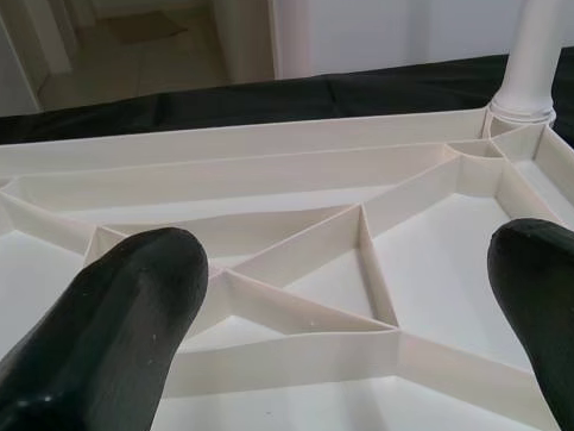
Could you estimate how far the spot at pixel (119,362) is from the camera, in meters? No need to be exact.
The spot at pixel (119,362) sits about 0.07m away.

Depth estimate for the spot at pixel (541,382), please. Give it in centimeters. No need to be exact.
Around 8cm.

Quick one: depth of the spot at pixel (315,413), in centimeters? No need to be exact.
Roughly 20cm.

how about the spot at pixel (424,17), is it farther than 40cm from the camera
yes

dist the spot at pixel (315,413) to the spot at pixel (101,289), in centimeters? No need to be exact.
Approximately 16cm.

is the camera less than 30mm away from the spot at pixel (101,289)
no

